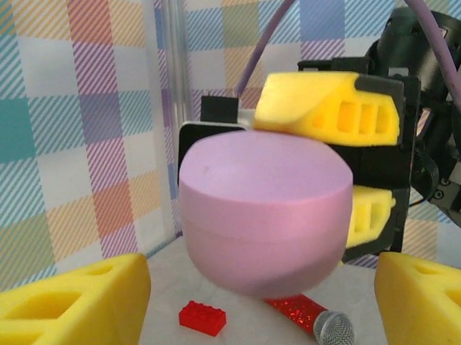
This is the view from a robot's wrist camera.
Assuming the camera doesn't move, which way should the red glitter microphone be pushed sideways so it sits in the horizontal centre of the image?
Answer: left
Toward which side of the frame must the red block located at (x=204, y=316) be moved to get to the red glitter microphone? Say left or right.
Answer: right
How does the red block located at (x=204, y=316) compare with the case located at (x=264, y=212) in distance from the camera? Answer farther or closer.
Answer: farther
